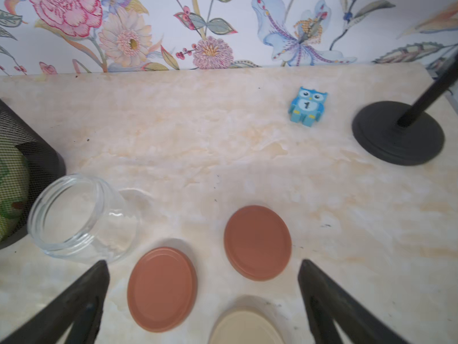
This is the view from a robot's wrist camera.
**Question:** Distance from the jaw tips to the beige lid along the approach axis?
[a] 8 cm
[b] 5 cm
**Answer:** [b] 5 cm

**Question:** In the hand cam, gripper up or down to aim squarely at the beige lid?
[a] up
[b] down
**Answer:** [b] down

**Question:** Relative to my fingertips, how far to the side is the beige lid?
[a] right 4 cm
[b] left 4 cm
**Answer:** [a] right 4 cm

